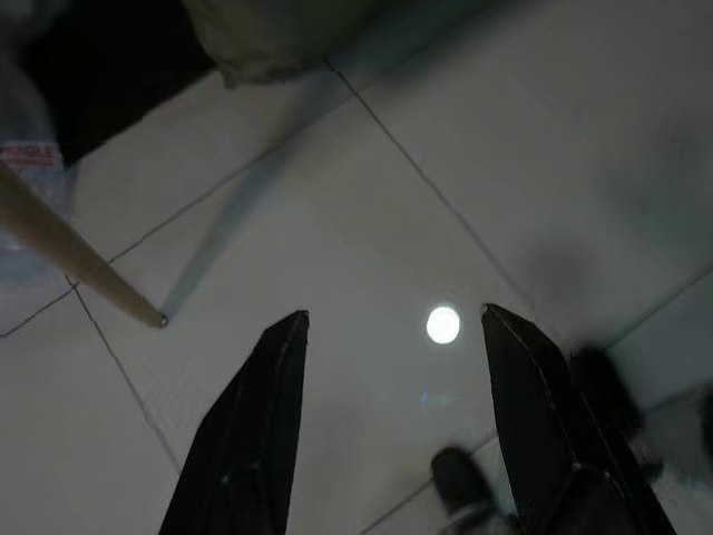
What's the range from the camera to the surface at (127, 135) in meters? Reply in plain English.
Answer:
The surface at (127, 135) sits 0.797 m from the camera.
please estimate depth for the surface at (460, 428)
Give it in meters. Reply in plain English.
Answer:
The distance from the camera to the surface at (460, 428) comes out to 0.596 m.
What depth does the camera see the surface at (693, 61) at in meters? Reply in plain English.
Answer:
Seen from the camera, the surface at (693, 61) lies at a depth of 0.843 m.
